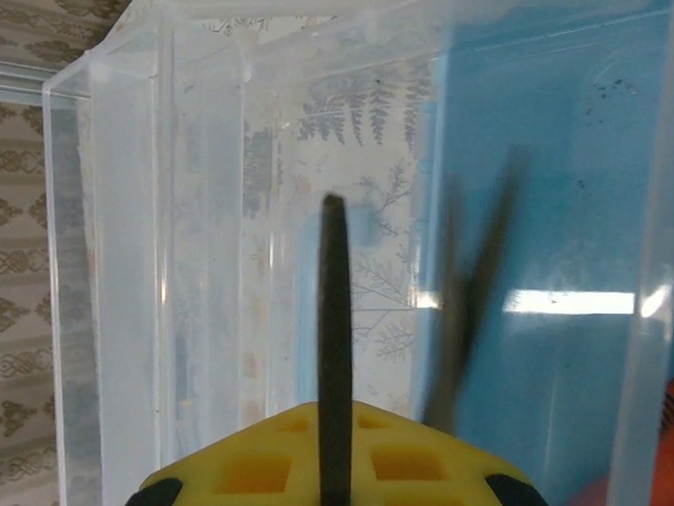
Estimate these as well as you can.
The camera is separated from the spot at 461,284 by 8 inches.
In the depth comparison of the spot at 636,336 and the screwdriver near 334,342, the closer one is the screwdriver near 334,342.
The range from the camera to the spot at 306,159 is 10 inches.
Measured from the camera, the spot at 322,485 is 2 inches away.
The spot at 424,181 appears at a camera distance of 8 inches.
